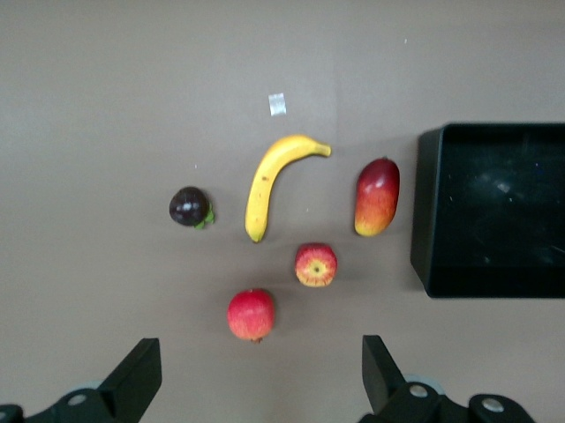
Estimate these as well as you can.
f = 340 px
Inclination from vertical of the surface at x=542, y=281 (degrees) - 7 deg
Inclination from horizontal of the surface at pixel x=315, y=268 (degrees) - 8 deg
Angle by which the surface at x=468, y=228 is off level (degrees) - 0 deg
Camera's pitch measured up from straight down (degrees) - 10 deg
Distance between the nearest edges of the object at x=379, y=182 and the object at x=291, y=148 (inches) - 2.1 inches
